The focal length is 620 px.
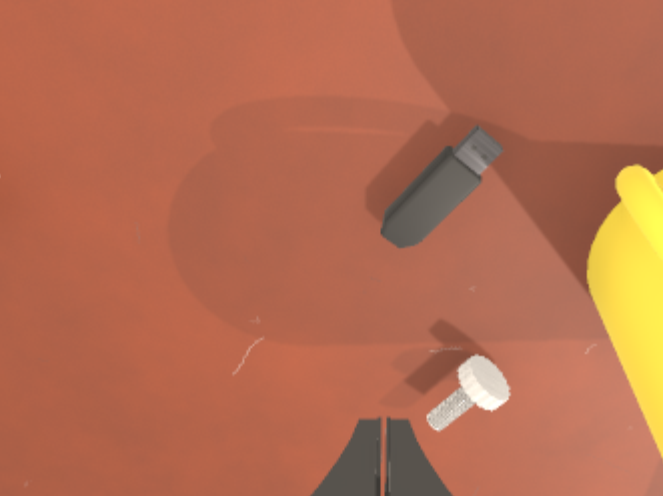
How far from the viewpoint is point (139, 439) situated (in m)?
0.313

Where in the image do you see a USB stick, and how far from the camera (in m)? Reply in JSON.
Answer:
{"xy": [439, 189], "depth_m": 0.213}

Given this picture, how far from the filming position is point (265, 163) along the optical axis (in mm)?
224

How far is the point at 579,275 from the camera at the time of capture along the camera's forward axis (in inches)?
9.46

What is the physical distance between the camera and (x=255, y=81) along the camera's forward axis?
208mm

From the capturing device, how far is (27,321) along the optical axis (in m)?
0.273

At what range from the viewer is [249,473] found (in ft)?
1.063

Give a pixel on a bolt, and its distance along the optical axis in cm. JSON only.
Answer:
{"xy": [477, 387], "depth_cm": 25.0}

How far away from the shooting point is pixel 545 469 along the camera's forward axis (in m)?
0.310

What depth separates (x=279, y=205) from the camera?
23.3 centimetres
